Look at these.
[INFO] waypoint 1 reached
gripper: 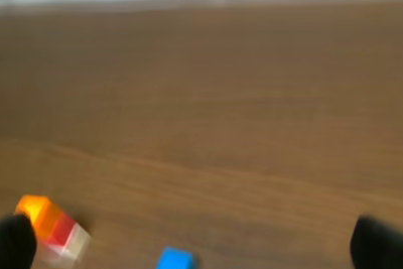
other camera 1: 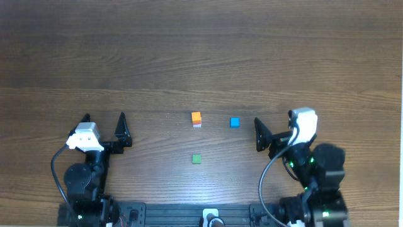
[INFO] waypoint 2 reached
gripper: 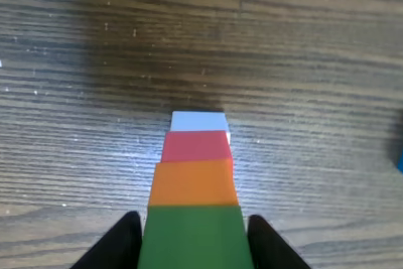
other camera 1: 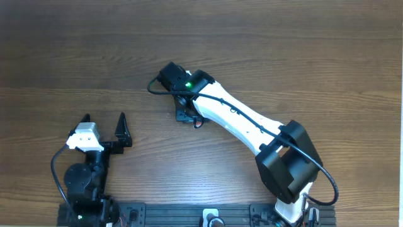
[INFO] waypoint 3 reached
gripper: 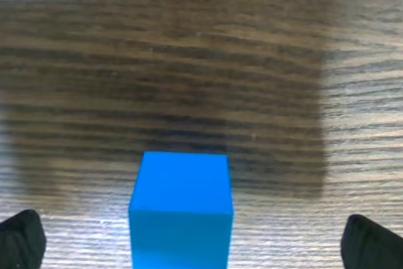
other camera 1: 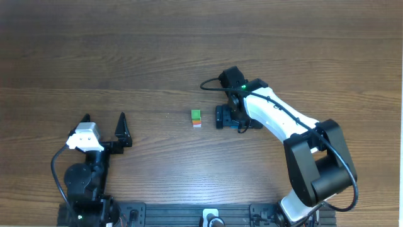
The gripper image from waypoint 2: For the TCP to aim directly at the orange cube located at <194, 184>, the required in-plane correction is 0.0 inches to the right and 0.5 inches up.
